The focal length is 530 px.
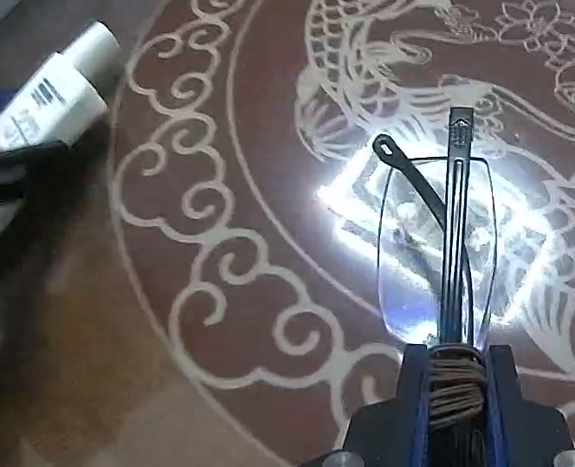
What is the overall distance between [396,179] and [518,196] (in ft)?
0.125

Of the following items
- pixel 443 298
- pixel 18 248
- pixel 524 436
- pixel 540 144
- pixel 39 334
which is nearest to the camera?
pixel 524 436

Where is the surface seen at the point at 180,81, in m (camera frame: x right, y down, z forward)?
(-0.046, -0.060, 0.209)

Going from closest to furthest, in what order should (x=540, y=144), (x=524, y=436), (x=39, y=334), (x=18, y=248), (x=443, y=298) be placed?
(x=524, y=436), (x=443, y=298), (x=540, y=144), (x=39, y=334), (x=18, y=248)

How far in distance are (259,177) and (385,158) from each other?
0.042 m

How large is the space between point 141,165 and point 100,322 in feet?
0.194

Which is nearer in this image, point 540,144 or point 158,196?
point 540,144

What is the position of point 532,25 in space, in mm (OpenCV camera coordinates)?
(90, -81, 178)

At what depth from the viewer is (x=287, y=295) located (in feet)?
0.510

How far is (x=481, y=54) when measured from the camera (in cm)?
17.7

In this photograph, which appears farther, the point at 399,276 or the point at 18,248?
the point at 18,248

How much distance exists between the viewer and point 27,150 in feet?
0.579

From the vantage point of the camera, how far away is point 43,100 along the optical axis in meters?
0.194

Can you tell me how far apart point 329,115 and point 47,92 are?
0.116 meters

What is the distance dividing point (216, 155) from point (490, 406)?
129 mm

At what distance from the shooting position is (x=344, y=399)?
13.7 cm

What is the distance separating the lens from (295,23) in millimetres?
208

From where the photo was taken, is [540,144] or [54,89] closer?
[540,144]

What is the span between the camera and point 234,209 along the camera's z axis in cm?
17.4

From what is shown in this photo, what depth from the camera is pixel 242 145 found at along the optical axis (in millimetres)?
185

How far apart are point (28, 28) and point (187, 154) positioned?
0.175 m

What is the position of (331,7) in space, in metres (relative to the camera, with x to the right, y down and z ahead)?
(0.014, -0.093, 0.207)

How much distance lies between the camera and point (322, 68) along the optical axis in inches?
7.55
